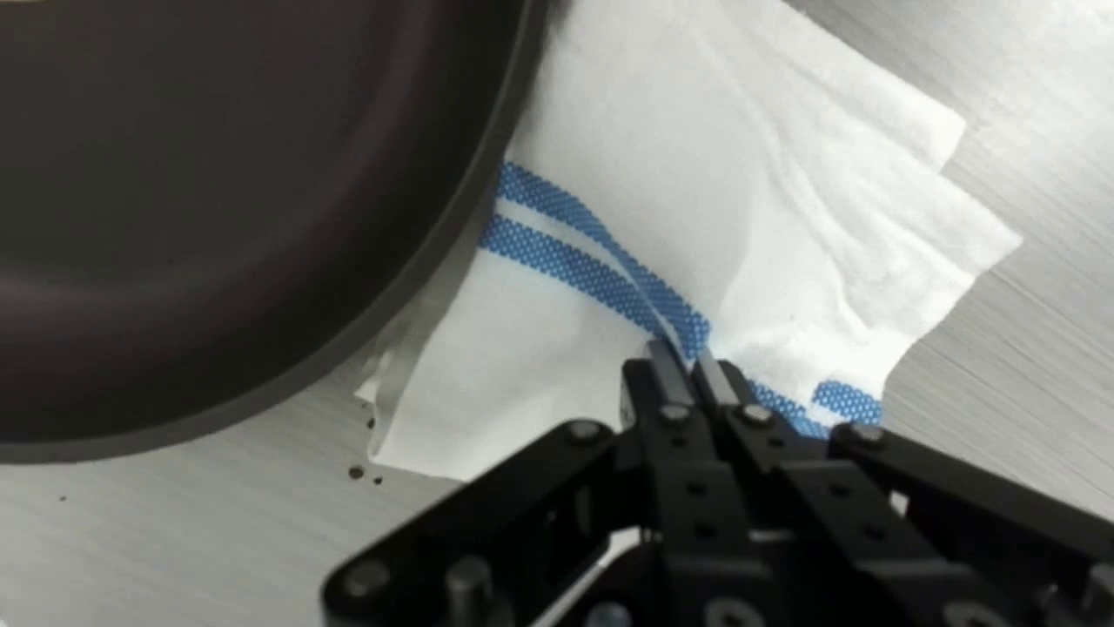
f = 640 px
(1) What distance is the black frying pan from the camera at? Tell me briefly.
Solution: From the viewpoint of this photo, the black frying pan is 21.8 centimetres away.
